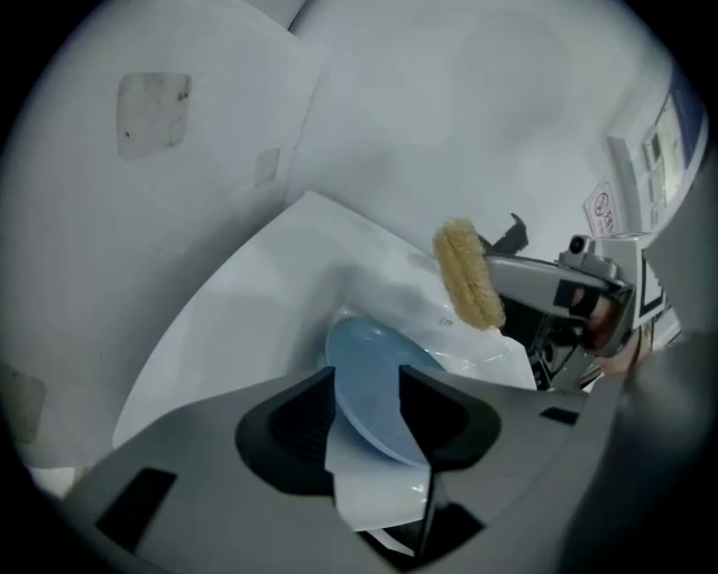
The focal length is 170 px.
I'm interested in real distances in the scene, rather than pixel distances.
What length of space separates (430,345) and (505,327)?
0.793 ft

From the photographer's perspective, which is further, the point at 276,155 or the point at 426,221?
the point at 426,221

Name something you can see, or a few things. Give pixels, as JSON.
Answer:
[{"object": "plate", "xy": [376, 377]}]

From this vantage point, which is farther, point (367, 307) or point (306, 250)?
point (367, 307)

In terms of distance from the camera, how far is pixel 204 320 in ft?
0.360

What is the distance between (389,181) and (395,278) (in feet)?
0.583

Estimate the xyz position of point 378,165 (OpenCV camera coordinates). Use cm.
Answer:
(3.1, -21.1, 25.9)

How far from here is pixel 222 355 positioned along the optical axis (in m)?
0.106

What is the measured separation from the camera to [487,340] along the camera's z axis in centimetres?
34.7

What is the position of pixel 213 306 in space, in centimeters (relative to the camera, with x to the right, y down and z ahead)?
(-12.8, 1.8, 11.9)

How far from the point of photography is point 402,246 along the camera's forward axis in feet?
1.078

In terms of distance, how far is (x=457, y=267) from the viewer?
114 millimetres

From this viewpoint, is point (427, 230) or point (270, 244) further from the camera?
point (427, 230)

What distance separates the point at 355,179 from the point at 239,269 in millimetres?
249

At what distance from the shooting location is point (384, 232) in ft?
1.062

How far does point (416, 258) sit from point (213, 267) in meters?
0.351

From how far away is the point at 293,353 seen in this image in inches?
5.66

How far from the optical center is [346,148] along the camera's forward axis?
245 millimetres
